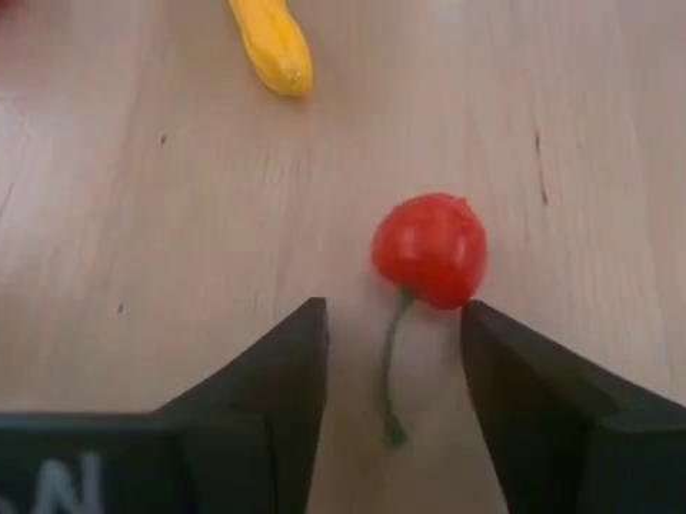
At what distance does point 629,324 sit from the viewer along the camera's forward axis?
10.7 centimetres

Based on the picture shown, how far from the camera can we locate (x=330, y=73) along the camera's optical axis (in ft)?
0.42

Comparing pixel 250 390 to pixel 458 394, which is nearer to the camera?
pixel 250 390

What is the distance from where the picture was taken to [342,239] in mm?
112

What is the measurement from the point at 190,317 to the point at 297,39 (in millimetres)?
78

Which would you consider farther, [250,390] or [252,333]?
[252,333]

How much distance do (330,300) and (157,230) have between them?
0.05 m

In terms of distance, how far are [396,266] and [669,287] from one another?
6.8 cm

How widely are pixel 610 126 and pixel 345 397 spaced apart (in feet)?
0.33

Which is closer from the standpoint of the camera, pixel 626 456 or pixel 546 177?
pixel 626 456

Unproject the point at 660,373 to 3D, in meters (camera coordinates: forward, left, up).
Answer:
(0.104, -0.072, -0.026)

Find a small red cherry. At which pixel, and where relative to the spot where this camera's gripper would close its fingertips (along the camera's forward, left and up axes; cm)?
(429, 250), offset (-1.3, -0.7, 1.9)

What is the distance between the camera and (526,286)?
0.11 metres

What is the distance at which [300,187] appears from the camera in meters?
0.12

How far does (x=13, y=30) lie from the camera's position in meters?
0.13

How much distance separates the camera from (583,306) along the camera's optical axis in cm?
10.8

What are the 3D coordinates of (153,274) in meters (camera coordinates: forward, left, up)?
(0.111, 0.045, -0.004)

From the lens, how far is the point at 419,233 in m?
0.10
